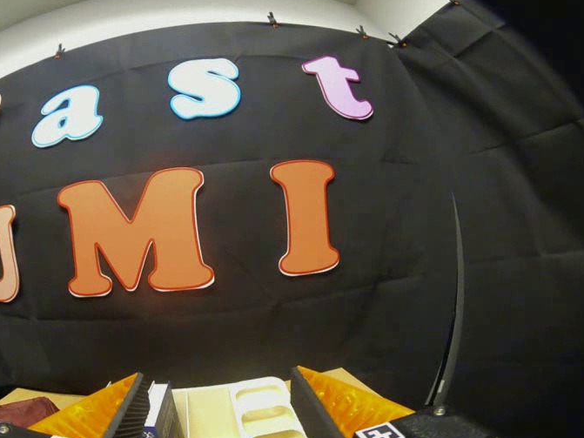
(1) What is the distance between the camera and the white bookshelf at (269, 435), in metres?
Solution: It's 0.327 metres away.
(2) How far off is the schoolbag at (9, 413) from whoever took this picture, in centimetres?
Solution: Roughly 21.7 centimetres.
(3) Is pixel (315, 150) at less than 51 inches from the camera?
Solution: yes
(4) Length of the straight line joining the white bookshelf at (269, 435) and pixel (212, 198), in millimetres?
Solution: My estimate is 591 millimetres.
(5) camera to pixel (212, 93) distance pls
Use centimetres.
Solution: The depth is 69.7 centimetres.
